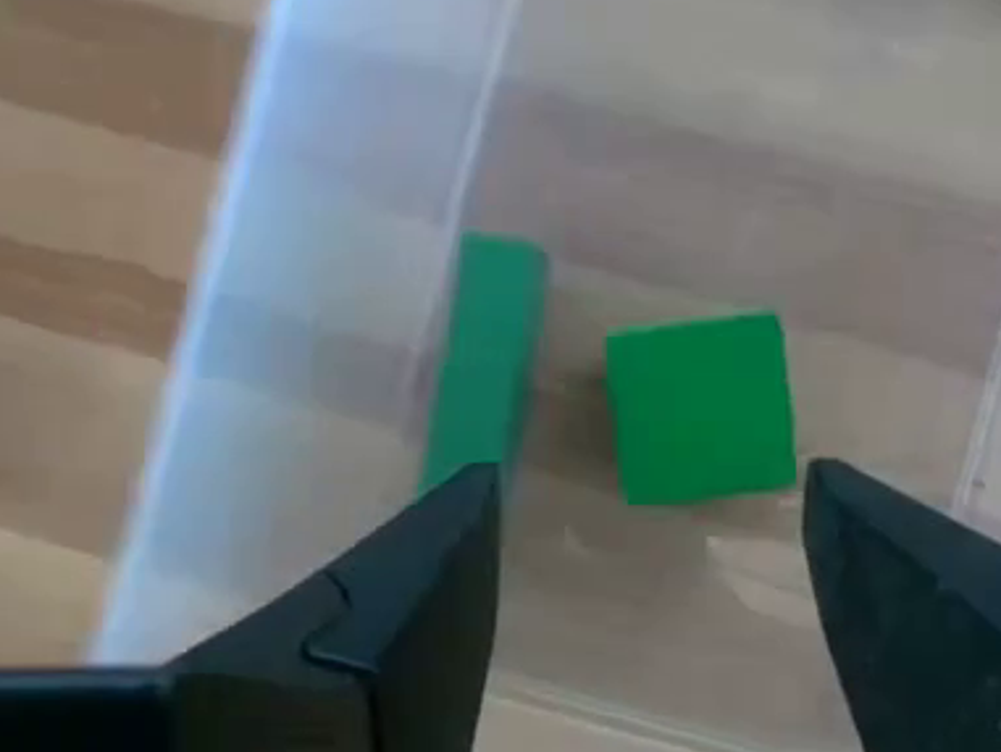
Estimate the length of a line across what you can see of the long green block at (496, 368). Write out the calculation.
Real size ≈ 1.6 cm
Opposite edges: (440, 358), (528, 375)
Apparent size = √((528 − 440)² + (375 − 358)²) = 90 px
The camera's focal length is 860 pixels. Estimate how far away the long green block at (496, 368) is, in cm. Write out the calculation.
Depth = focal length × real size / apparent size = 860 × 1.6 / 90 = 15.3 cm
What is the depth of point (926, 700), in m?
0.08
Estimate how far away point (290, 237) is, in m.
0.18
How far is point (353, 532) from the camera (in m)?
0.18
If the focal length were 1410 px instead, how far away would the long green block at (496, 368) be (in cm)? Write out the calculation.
Depth = focal length × real size / apparent size = 1410 × 1.6 / 90 = 25.1 cm
